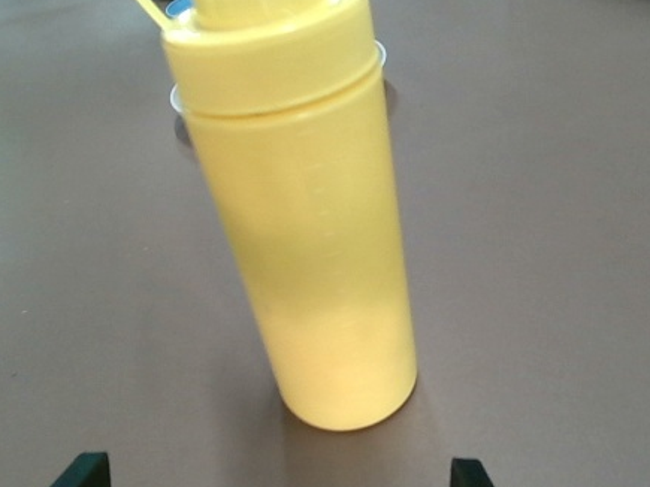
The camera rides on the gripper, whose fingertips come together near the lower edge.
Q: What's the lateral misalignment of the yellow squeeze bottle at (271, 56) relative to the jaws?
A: left: 2 mm
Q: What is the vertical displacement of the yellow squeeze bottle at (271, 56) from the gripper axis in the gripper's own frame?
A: up: 112 mm
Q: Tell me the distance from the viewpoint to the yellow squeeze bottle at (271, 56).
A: roughly 144 mm
